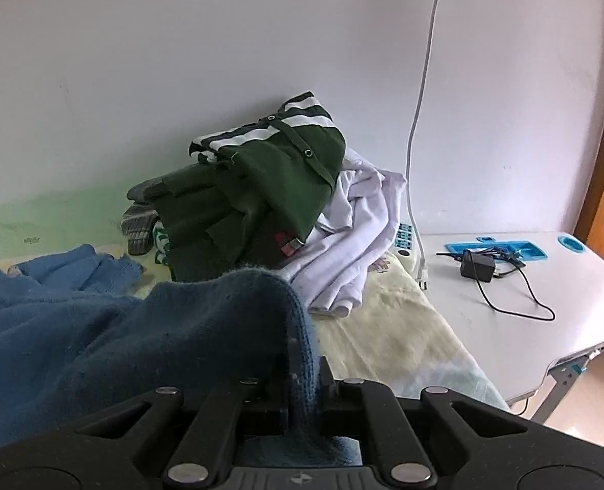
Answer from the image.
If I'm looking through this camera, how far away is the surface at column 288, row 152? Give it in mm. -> 502 mm
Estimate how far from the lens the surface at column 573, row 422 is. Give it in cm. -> 102.6 cm
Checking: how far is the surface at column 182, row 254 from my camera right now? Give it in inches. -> 16.4 in
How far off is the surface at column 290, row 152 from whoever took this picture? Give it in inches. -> 19.8 in
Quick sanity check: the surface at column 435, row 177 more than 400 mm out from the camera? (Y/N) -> Y
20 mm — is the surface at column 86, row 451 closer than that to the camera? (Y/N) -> N
